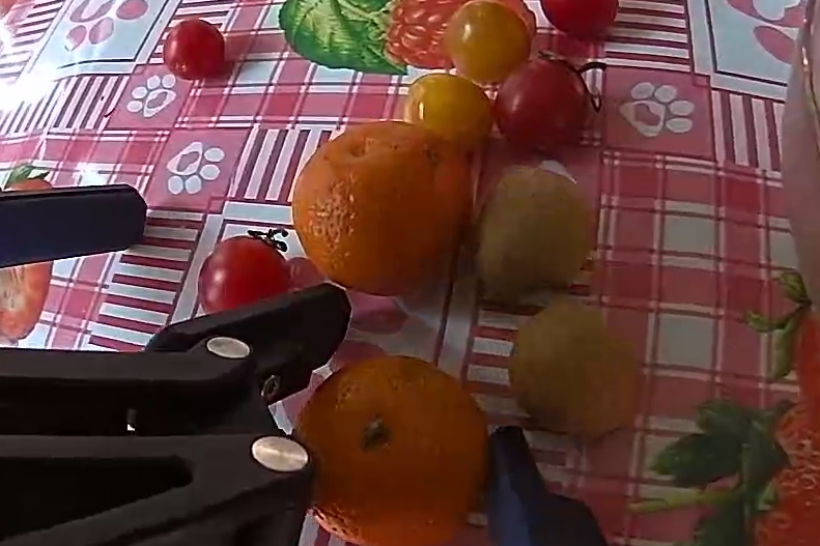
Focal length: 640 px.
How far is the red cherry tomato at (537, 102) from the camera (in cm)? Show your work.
True span: about 2.1 cm
Opposite edges: (500, 87), (583, 122)
Span in the image = sqrt((583 - 500)^2 + (122 - 87)^2) = 90 px
Distance from the camera = focal length * true span / span in the image = 640 * 2.1 / 90 = 14.9 cm
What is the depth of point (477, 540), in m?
0.122
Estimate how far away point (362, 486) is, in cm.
10.4
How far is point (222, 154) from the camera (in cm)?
17.8
